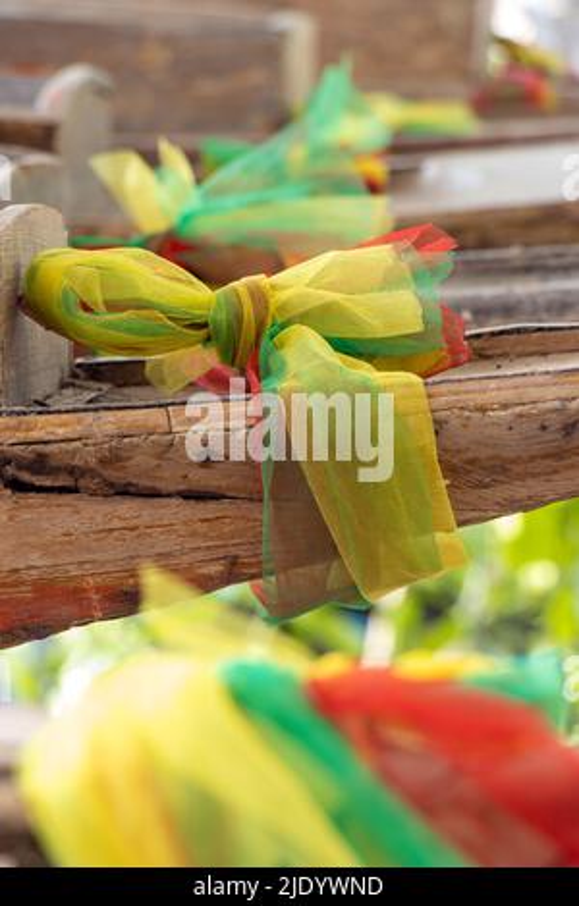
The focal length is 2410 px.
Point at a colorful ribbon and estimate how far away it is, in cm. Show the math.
Position in the image: (307, 359)
Edges: (49, 251), (462, 552)
Apparent span = √((462 - 49)² + (552 - 251)²) = 511 px
Actual span ≈ 38.1 cm
Depth = focal length × actual span / apparent span = 2410 × 38.1 / 511 = 179.7 cm
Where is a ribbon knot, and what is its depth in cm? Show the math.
Position in the image: (240, 319)
Edges: (226, 363), (255, 276)
Apparent span = √((255 - 226)² + (363 - 276)²) = 92 px
Actual span ≈ 6.8 cm
Depth = focal length × actual span / apparent span = 2410 × 6.8 / 92 = 178.1 cm
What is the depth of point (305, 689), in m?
1.383
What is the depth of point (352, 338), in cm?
182.0
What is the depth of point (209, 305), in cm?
180.0
